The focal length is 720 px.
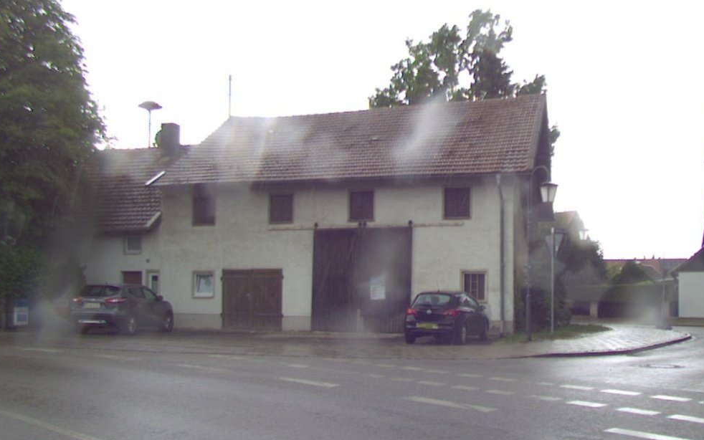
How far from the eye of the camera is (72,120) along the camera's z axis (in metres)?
25.2

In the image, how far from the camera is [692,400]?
871cm

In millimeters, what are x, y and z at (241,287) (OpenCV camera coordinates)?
(-3959, 2423, 26236)

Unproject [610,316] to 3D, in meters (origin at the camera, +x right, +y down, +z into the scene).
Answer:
(16.13, 5.80, 43.17)

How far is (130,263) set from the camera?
2803 cm

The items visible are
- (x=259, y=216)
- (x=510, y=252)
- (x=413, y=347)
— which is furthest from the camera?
(x=259, y=216)

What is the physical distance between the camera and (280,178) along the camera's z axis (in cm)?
2561

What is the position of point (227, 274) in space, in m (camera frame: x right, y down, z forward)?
(-4.49, 1.96, 26.48)

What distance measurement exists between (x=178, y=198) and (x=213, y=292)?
3779 mm

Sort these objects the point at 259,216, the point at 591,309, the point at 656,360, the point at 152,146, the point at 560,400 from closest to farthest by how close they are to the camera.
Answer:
1. the point at 560,400
2. the point at 656,360
3. the point at 259,216
4. the point at 152,146
5. the point at 591,309

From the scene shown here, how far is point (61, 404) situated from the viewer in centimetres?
959

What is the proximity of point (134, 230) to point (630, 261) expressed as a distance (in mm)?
55405

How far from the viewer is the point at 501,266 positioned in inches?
910

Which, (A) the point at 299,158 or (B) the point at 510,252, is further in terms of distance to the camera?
(A) the point at 299,158

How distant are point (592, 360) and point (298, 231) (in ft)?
43.1

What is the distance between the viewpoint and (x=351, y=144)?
2775 centimetres

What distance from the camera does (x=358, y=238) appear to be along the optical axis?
24921 millimetres

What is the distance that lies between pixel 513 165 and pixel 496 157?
964 mm

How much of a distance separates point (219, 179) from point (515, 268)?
11.1 metres

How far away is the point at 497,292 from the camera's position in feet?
76.0

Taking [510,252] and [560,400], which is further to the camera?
[510,252]

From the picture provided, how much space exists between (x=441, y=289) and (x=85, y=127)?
50.5ft
